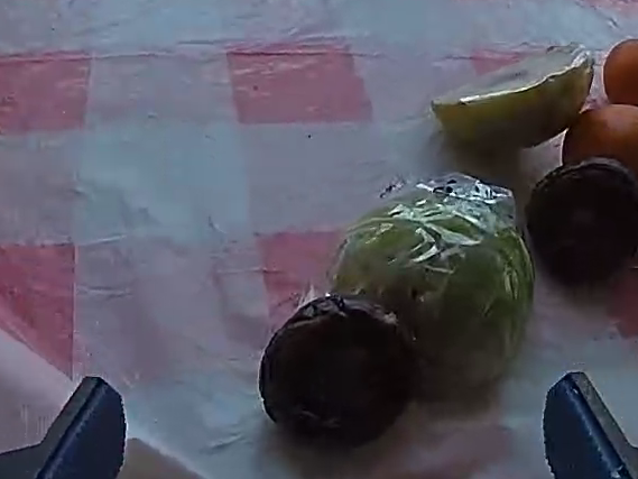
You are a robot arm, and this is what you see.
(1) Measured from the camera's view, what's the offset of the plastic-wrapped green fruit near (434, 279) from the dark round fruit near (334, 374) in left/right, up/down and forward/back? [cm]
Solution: right: 2.6; up: 2.1; forward: 1.4
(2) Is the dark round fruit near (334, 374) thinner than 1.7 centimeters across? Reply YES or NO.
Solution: NO
